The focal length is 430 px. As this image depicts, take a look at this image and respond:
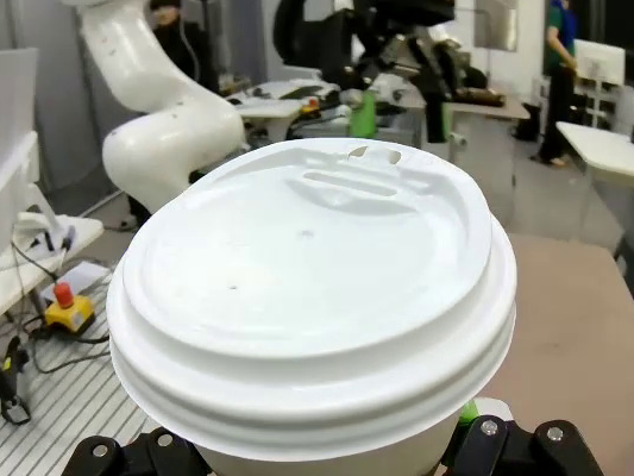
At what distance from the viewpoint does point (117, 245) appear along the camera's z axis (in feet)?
8.313

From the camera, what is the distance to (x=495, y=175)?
3366mm

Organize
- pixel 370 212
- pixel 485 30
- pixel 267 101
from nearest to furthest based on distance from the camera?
pixel 370 212 < pixel 267 101 < pixel 485 30

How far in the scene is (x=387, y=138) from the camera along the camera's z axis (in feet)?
6.439

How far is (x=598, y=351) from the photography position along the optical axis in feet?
1.609

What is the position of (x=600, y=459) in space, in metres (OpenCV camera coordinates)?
(0.304, 0.229, 0.347)

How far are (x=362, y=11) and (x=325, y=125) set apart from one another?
174.9cm

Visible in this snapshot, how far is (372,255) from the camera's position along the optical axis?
0.080m

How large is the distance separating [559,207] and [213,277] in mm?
3350

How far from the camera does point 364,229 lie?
0.288 feet

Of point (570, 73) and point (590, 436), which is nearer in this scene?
point (590, 436)

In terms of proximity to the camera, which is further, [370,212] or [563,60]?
[563,60]

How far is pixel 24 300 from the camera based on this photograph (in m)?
0.801

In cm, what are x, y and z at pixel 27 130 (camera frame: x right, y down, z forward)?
(-77.7, -30.2, 97.0)

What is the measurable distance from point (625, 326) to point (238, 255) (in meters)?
0.664

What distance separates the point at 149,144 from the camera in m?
0.593

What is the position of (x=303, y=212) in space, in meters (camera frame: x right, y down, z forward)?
(-0.003, -0.006, 0.095)

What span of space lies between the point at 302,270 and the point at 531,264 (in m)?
0.715

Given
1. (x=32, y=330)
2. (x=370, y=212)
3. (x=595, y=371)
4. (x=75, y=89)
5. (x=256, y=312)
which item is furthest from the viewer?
(x=75, y=89)

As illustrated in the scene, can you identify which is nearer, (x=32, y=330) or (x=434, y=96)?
(x=434, y=96)

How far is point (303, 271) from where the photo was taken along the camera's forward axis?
3.07 inches

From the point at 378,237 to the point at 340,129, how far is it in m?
2.023

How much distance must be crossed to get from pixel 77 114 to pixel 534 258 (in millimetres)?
3829
